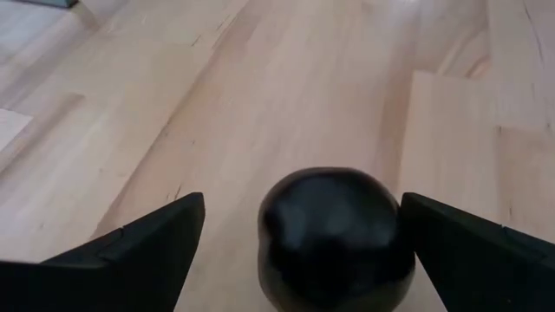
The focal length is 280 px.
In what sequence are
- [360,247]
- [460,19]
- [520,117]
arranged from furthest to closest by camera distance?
[460,19], [520,117], [360,247]

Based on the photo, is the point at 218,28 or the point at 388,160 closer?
the point at 388,160

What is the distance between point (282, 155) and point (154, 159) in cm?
7.4

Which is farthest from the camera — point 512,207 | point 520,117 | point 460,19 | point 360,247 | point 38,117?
point 460,19

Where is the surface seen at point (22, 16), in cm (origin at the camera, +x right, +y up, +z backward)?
(-23.5, 13.0, -25.5)

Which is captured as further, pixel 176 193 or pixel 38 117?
pixel 38 117

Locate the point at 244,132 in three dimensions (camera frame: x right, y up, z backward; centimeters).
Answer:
(-2.1, 1.6, -16.8)

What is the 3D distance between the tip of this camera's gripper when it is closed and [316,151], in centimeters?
5.4

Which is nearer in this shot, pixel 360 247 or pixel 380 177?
pixel 360 247

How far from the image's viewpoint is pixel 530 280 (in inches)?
2.29

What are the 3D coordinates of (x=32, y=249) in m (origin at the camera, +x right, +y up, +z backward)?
(-0.125, -0.045, -0.140)

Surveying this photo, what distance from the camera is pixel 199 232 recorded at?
101 millimetres

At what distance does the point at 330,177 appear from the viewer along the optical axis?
10.1 centimetres

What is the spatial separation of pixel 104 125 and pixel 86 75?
0.057 m

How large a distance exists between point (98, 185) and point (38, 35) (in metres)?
0.178

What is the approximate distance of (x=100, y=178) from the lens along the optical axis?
159mm

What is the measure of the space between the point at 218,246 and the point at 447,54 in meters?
0.191

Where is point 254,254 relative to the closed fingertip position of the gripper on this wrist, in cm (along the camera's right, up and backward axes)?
(-2.2, -2.6, -2.2)

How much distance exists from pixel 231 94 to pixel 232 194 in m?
0.072

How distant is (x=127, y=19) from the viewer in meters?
0.240

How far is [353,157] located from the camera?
15.4cm

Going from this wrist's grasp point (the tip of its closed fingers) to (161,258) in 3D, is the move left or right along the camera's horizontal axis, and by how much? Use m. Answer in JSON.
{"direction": "left", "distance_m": 0.042}

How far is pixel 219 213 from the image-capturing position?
0.143m

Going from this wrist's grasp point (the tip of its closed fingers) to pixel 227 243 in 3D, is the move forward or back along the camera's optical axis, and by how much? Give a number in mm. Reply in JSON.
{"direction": "forward", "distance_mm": 25}

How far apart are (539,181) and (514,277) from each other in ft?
0.366

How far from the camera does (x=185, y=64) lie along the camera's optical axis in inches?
8.01

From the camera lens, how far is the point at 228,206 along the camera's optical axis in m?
0.144
